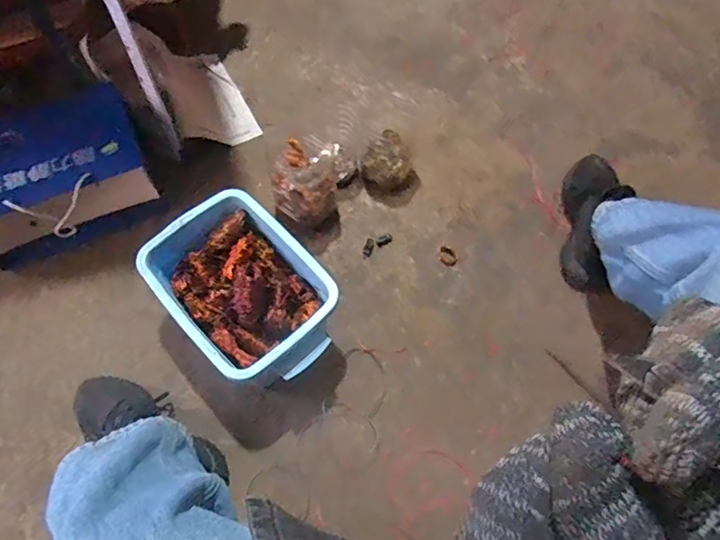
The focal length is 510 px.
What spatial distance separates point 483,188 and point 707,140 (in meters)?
0.457

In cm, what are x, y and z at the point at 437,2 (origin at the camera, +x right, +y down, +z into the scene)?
(17.3, -59.7, 114.1)

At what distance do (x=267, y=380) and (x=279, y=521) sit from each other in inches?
16.22

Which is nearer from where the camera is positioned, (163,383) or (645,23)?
(163,383)

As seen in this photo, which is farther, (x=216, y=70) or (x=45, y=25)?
(x=216, y=70)

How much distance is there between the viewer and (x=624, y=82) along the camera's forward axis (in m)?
1.013

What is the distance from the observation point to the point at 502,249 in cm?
90.4

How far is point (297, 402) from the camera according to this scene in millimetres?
806

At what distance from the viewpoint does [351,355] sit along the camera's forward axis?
0.834 meters

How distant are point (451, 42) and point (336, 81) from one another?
273 millimetres

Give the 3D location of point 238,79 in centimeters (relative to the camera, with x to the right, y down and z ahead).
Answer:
(-24.7, -39.0, 104.3)

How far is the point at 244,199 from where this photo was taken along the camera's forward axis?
76.5 cm

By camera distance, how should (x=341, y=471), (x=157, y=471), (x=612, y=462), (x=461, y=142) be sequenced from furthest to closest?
(x=461, y=142), (x=341, y=471), (x=157, y=471), (x=612, y=462)

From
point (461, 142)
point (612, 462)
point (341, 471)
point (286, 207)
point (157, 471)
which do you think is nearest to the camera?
point (612, 462)

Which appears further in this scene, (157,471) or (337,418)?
(337,418)

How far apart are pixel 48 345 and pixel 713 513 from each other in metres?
0.924

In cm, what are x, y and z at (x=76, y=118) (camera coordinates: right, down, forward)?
(-50.2, -26.8, 90.6)

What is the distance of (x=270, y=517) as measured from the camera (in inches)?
15.89

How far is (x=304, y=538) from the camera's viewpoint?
0.403m

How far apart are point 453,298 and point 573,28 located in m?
0.651

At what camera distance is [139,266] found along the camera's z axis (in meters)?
0.720

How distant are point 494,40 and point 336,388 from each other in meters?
0.821

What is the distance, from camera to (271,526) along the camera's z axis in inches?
15.46
